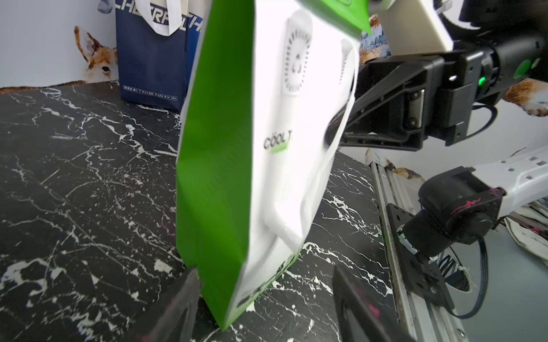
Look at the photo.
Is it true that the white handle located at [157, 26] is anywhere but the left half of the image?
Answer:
No.
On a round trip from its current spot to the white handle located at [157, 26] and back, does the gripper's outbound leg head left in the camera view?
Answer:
Yes.
